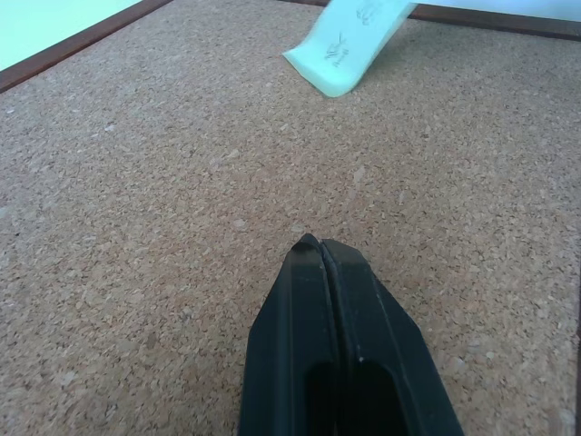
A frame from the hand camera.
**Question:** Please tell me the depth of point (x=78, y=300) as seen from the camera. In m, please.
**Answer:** 0.102 metres

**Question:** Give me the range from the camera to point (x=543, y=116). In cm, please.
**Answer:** 14.5 centimetres

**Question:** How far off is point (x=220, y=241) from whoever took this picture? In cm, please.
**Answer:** 11.3 centimetres

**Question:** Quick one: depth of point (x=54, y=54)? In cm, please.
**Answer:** 20.6 centimetres

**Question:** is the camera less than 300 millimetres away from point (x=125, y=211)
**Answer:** yes

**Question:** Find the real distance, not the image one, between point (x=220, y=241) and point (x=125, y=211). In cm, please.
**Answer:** 3.8 centimetres

